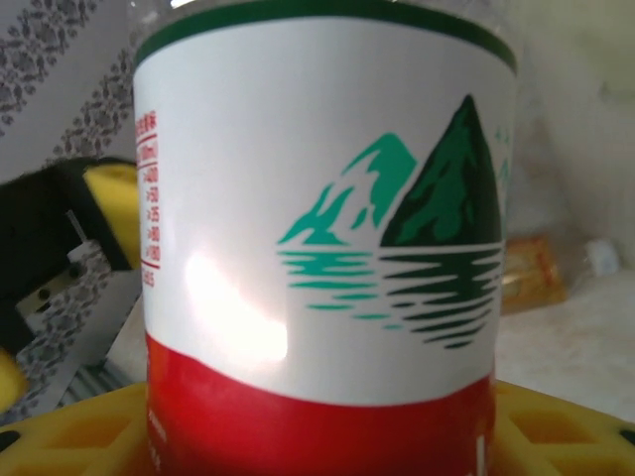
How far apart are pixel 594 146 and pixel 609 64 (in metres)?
0.077

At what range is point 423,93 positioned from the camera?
0.055 m

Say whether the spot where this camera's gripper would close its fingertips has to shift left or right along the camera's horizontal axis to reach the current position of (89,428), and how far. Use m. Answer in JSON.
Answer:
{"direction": "left", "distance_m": 0.042}

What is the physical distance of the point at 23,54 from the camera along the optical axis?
601mm

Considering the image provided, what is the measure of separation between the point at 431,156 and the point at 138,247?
0.599 ft

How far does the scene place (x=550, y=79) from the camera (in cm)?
22.1

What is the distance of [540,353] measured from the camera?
13.93 inches

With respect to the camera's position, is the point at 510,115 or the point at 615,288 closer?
the point at 510,115

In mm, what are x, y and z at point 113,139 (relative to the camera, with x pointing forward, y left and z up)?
(721, 380, 192)

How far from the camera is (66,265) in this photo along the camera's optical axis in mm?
209

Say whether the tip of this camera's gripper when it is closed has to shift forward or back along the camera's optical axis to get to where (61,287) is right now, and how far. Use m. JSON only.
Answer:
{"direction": "forward", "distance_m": 0.111}

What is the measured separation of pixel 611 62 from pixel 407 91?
0.560 feet

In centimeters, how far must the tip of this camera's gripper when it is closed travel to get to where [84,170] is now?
16.6

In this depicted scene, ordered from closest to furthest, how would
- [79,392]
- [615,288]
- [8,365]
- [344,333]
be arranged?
[344,333] → [8,365] → [615,288] → [79,392]

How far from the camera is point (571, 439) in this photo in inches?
2.65

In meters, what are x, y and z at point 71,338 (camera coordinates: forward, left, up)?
(0.723, 0.460, -0.181)

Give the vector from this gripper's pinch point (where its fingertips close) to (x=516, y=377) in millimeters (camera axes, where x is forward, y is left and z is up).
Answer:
(263, -182, -89)

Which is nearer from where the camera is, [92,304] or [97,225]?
[97,225]

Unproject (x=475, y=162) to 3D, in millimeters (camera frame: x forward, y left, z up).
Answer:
(60, -24, 12)

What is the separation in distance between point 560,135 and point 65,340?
2.680ft

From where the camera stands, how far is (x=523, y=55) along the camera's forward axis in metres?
0.236

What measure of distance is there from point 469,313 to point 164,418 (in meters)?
0.052

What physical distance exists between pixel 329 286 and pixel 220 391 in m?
0.022

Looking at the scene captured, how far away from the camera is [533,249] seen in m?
0.336

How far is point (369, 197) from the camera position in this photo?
2.17 inches

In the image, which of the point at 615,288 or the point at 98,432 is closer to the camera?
the point at 98,432

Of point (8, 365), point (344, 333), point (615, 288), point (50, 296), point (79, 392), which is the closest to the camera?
point (344, 333)
